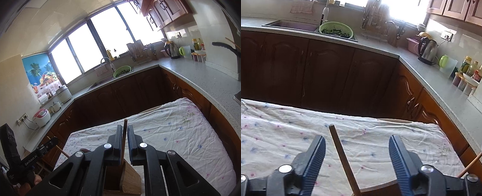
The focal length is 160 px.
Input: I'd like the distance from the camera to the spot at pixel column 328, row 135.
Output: The spot at pixel column 328, row 135 sits about 396 millimetres away.
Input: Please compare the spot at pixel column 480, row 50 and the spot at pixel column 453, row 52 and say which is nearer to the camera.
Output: I'd say the spot at pixel column 480, row 50.
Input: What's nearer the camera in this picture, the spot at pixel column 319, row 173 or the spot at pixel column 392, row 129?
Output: The spot at pixel column 319, row 173 is the nearer one.
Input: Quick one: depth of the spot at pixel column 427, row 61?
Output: Looks like 1343 millimetres.
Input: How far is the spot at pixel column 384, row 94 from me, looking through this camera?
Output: 1432 millimetres or so.
